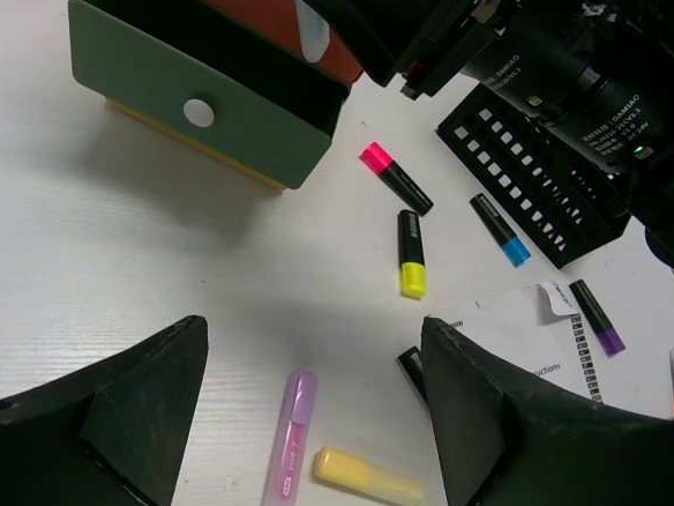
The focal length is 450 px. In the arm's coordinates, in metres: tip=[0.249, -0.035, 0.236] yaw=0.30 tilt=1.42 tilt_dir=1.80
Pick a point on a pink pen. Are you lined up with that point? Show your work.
Pink pen: at (279, 501)
Going straight down, the gripper lands at: (180, 437)
Gap right in the image ≈ 0.077 m
Gap up in the image ≈ -0.039 m
Image right, in the arm's axes = (cos(yaw), sin(yaw)) = (cos(0.30), sin(0.30)) = (0.955, 0.296)
Image up, in the arm's axes = (-sin(yaw), cos(yaw)) = (-0.296, 0.955)
Move = gap right × image right + gap up × image up = 0.077 × (0.955, 0.296) + (-0.039) × (-0.296, 0.955) = (0.085, -0.014) m
Target = tip + move = (0.249, -0.035) + (0.085, -0.014) = (0.334, -0.049) m
Length of the move = √(0.085² + (-0.014)²) = 0.086 m
Lined up (within 0.02 m)? 0.086 ≥ 0.02, so no
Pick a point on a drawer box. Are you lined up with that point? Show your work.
Drawer box: at (156, 52)
Going straight down, the gripper lands at: (180, 437)
Gap right in the image ≈ -0.078 m
Gap up in the image ≈ 0.215 m
Image right, in the arm's axes = (cos(yaw), sin(yaw)) = (cos(0.30), sin(0.30)) = (0.955, 0.296)
Image up, in the arm's axes = (-sin(yaw), cos(yaw)) = (-0.296, 0.955)
Move = gap right × image right + gap up × image up = -0.078 × (0.955, 0.296) + 0.215 × (-0.296, 0.955) = (-0.138, 0.182) m
Target = tip + move = (0.249, -0.035) + (-0.138, 0.182) = (0.111, 0.147) m
Length of the move = √((-0.138)² + 0.182²) = 0.228 m
Lined up (within 0.02 m)? 0.228 ≥ 0.02, so no
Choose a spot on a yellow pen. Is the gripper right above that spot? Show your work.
Yellow pen: at (343, 468)
Going straight down, the gripper lands at: (180, 437)
Gap right in the image ≈ 0.124 m
Gap up in the image ≈ -0.014 m
Image right, in the arm's axes = (cos(yaw), sin(yaw)) = (cos(0.30), sin(0.30)) = (0.955, 0.296)
Image up, in the arm's axes = (-sin(yaw), cos(yaw)) = (-0.296, 0.955)
Move = gap right × image right + gap up × image up = 0.124 × (0.955, 0.296) + (-0.014) × (-0.296, 0.955) = (0.123, 0.023) m
Target = tip + move = (0.249, -0.035) + (0.123, 0.023) = (0.372, -0.012) m
Length of the move = √(0.123² + 0.023²) = 0.125 m
Lined up (within 0.02 m)? 0.125 ≥ 0.02, so no
